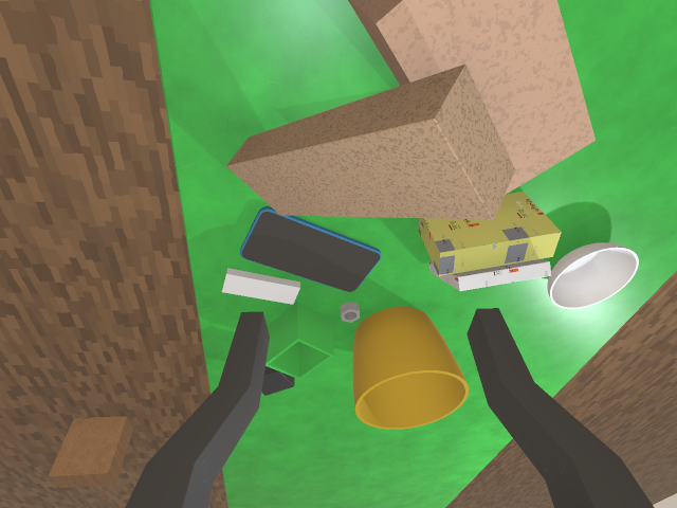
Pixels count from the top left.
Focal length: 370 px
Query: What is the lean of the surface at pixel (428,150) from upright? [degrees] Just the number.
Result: 45
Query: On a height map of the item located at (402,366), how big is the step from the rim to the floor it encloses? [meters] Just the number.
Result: 0.105
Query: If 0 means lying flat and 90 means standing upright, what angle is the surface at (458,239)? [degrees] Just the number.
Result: 90
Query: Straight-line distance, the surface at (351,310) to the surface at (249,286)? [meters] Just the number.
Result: 0.141
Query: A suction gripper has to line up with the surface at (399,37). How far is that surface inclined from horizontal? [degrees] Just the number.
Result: 0
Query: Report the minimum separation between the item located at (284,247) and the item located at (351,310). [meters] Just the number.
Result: 0.025
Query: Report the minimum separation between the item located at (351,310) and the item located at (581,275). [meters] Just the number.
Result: 0.251
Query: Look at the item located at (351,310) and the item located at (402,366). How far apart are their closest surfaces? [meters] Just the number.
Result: 0.018
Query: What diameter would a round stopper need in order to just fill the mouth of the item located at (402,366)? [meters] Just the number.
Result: 0.140
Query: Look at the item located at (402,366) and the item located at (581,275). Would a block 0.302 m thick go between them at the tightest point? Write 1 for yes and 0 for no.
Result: 0
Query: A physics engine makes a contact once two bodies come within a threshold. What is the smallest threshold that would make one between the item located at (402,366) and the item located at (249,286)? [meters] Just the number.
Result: 0.108
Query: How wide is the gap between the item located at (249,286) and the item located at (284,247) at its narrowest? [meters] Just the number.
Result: 0.014
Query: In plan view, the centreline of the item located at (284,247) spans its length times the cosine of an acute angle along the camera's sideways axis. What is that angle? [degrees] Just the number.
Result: 30
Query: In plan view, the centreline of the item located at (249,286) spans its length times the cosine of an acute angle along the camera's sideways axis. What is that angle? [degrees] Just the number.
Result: 21
